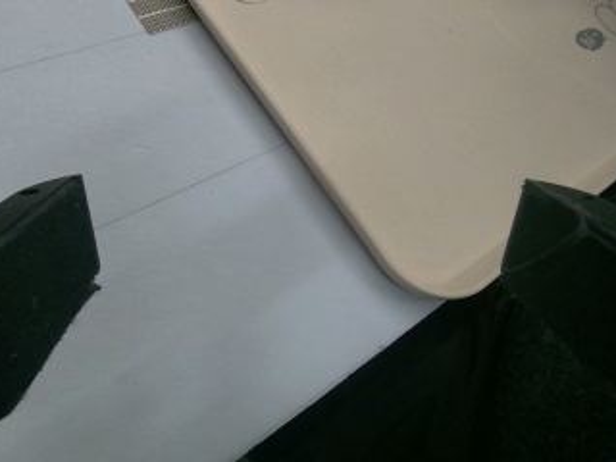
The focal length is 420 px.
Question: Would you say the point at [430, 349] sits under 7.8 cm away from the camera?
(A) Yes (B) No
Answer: B

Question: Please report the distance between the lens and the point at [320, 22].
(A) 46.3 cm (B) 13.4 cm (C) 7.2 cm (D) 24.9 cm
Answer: D

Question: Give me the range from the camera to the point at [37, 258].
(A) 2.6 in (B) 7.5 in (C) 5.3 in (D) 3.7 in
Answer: A

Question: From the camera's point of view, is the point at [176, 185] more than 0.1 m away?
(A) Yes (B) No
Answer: A

